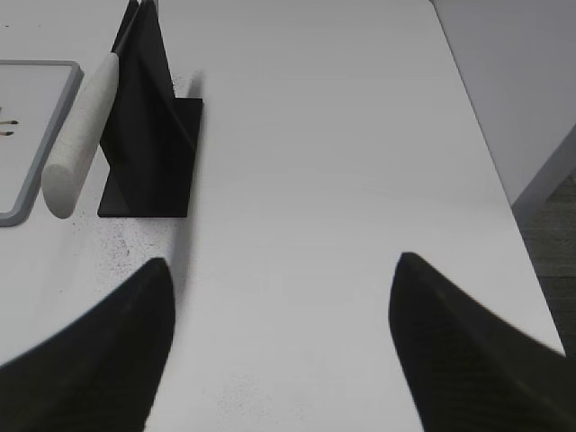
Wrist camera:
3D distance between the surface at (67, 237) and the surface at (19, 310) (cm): 6.9
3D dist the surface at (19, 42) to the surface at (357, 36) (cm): 41.5
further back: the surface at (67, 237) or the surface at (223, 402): surface at (67, 237)
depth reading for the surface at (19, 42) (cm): 53.7
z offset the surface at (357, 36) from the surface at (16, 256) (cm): 19.4
